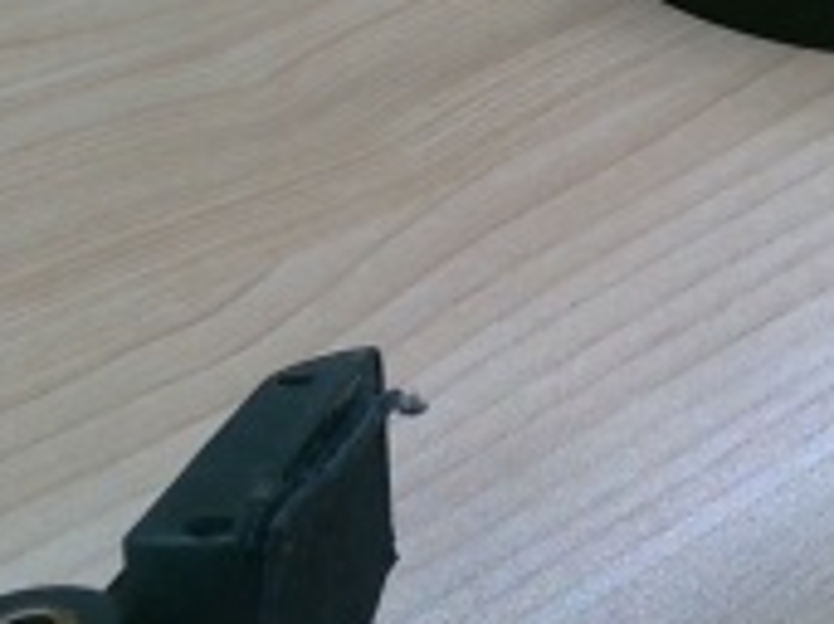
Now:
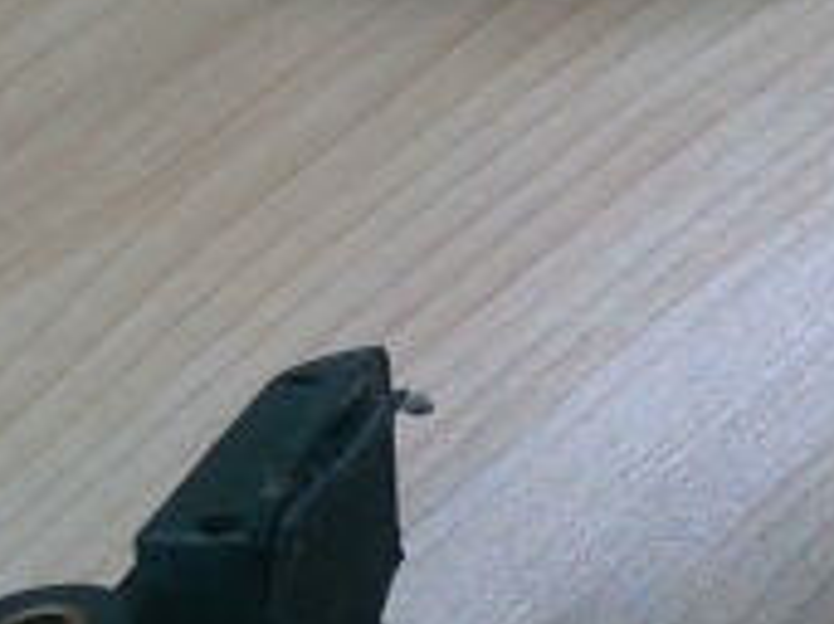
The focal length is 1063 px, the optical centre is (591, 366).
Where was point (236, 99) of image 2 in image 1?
[517, 111]
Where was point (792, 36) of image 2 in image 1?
out of view
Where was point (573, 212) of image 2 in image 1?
[830, 267]
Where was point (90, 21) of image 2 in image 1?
[383, 17]
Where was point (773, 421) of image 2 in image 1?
out of view
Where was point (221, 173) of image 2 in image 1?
[501, 174]
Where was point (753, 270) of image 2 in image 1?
out of view
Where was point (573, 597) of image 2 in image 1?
[815, 615]
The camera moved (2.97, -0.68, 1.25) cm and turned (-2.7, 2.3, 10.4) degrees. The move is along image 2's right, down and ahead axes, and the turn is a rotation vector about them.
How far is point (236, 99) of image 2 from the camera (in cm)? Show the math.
Same point in image 1: (517, 111)
Lens distortion: small
With the camera's turn undone = (517, 111) rotated by (2.7, -2.3, -10.4) degrees = (423, 78)
Disparity in x = 423 - 236 = 187 px
Pixels from centre = 423 - 591 = -168 px
Depth = (focal length * move right - pixels from centre * move ahead) / disparity = (1063 * 2.97 - (-168) * 1.25) / 187 = (3157.11 - (-210)) / 187 = 3367.11 / 187 = 18.0 cm
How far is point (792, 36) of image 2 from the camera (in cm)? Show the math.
Same point in image 1: out of view, so can't triangulate
Depth ≈ 17.1 cm
